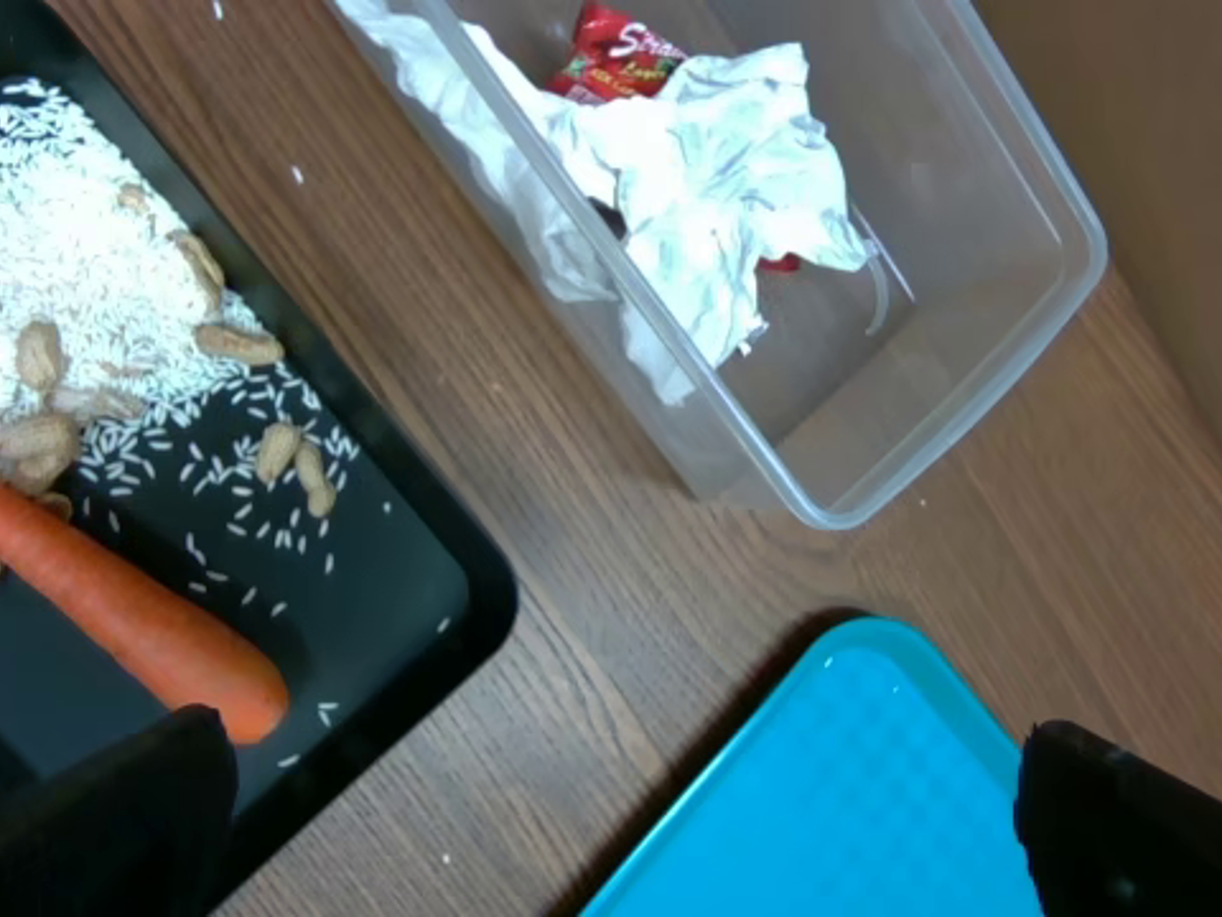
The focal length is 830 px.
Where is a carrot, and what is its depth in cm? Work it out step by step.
Pixel: (171, 645)
Edge pixels: (74, 623), (120, 559)
Size in the image = sqrt((120 - 74)^2 + (623 - 559)^2) = 79 px
Actual size: about 2.4 cm
Depth = focal length * actual size / size in the image = 830 * 2.4 / 79 = 25.2 cm
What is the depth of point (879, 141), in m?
0.378
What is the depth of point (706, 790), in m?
0.352
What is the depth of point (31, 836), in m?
0.064
